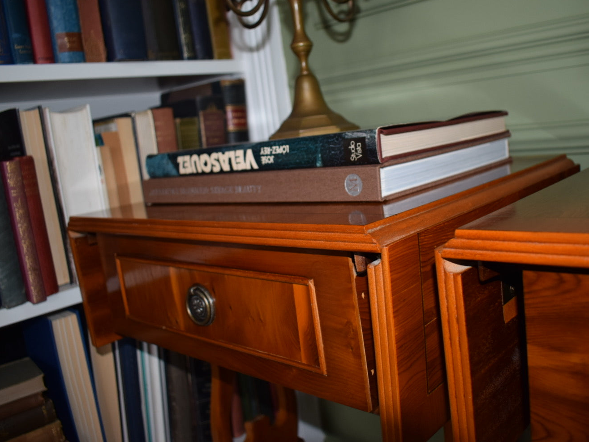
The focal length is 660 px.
Tip to tip, the leather-bound book near (23, 229) measures about 20.4 centimetres.
